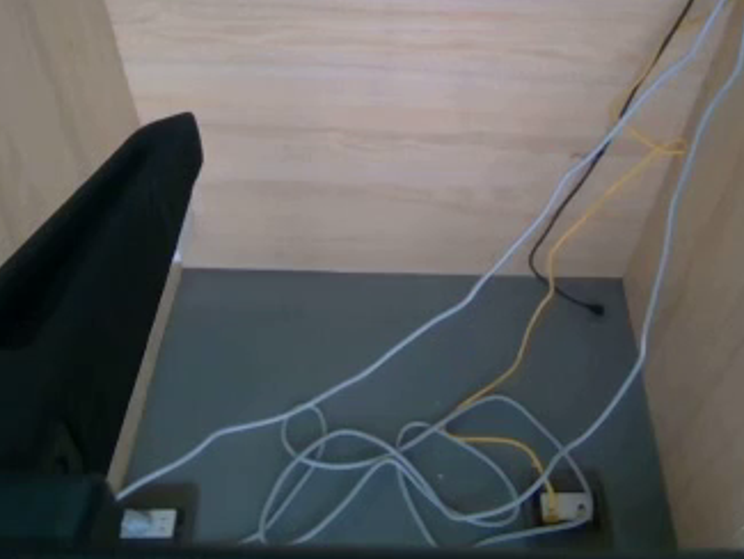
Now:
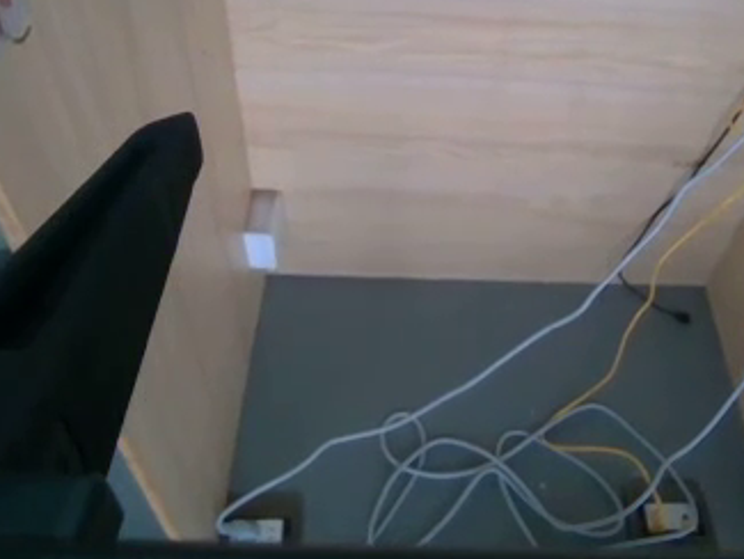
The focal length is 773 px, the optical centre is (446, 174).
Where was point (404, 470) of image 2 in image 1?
[301, 461]
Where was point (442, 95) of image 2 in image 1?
[331, 85]
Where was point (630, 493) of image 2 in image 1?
[526, 483]
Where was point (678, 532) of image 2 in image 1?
[573, 521]
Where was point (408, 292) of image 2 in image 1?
[321, 284]
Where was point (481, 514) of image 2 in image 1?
[376, 505]
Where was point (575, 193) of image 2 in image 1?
[477, 185]
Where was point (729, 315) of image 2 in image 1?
[638, 307]
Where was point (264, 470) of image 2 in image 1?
[162, 458]
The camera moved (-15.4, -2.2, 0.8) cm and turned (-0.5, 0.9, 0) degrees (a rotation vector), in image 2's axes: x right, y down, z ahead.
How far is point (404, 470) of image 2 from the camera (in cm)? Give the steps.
In image 1: (301, 461)
Lens distortion: small
Without the rotation = (301, 461) rotated by (0.5, -0.9, 0) degrees = (289, 454)
Parallax in x = 289 - 404 = -115 px
Pixels from centre = 289 - 446 = -157 px
Depth = (focal length · move right - pixels from centre · move ahead) / parallax = (773 · (-15.4) - (-157) · 0.8) / (-115) = (-11904.2 - (-125.6)) / (-115) = -11778.6 / (-115) = 102.4 cm
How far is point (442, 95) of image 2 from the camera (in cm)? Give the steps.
In image 1: (331, 85)
Lens distortion: small
Without the rotation = (331, 85) rotated by (0.5, -0.9, 0) degrees = (318, 78)
Parallax in x = 318 - 442 = -124 px
Pixels from centre = 318 - 446 = -128 px
Depth = (focal length · move right - pixels from centre · move ahead) / parallax = (773 · (-15.4) - (-128) · 0.8) / (-124) = (-11904.2 - (-102.4)) / (-124) = -11801.8 / (-124) = 95.2 cm
